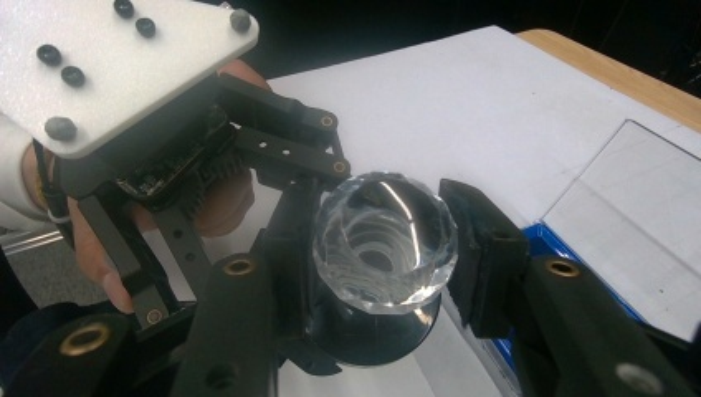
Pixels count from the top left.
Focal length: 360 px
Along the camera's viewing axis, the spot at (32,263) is 106.9cm out.
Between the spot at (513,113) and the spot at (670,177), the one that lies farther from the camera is the spot at (513,113).
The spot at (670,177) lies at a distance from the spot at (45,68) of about 27.7cm.
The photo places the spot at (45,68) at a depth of 8.7cm.
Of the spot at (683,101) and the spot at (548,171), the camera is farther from the spot at (683,101).
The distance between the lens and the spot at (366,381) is 20.1cm.
